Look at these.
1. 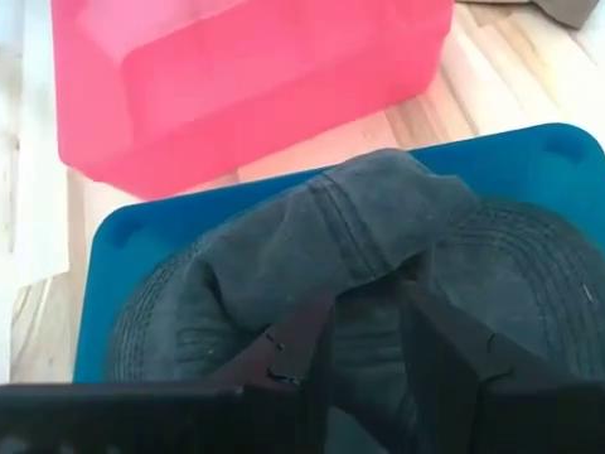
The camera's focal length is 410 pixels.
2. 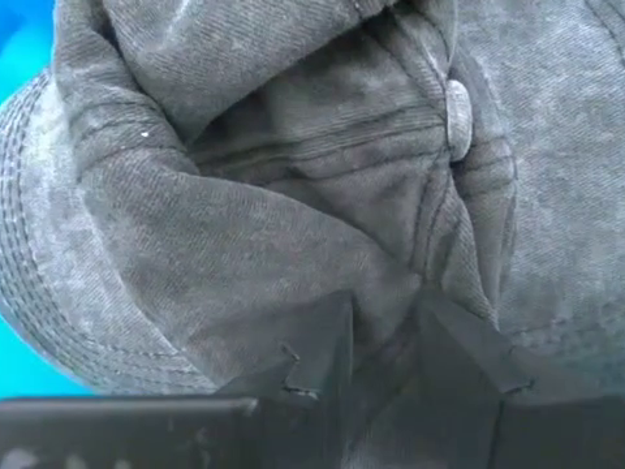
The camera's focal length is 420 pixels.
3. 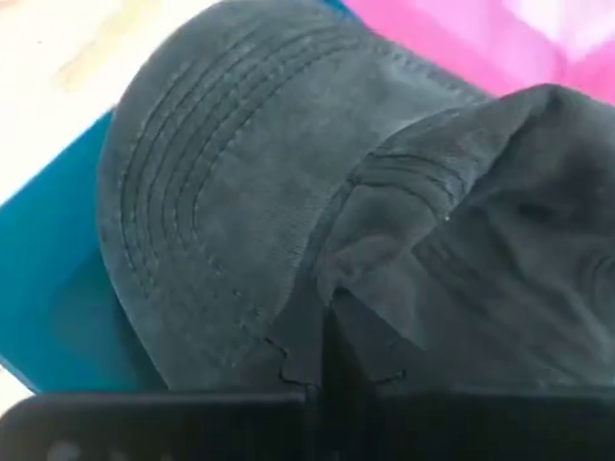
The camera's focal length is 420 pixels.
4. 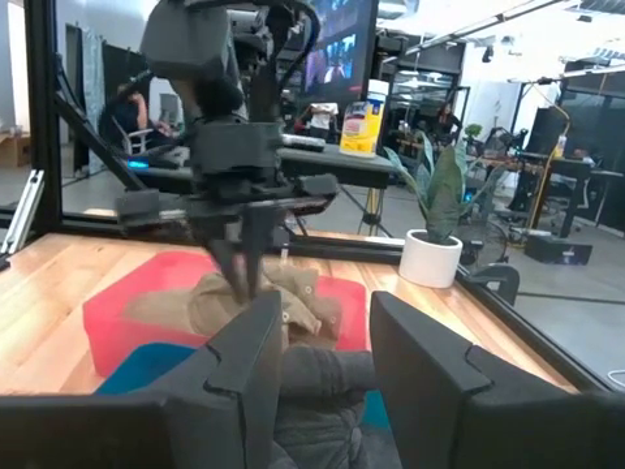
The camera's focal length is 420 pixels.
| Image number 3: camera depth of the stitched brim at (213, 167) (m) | 0.13 |
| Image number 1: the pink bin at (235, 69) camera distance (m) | 0.34 |
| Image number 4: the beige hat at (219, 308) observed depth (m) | 0.35 |
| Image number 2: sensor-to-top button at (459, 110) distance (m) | 0.10 |
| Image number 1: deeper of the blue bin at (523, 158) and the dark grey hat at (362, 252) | blue bin |
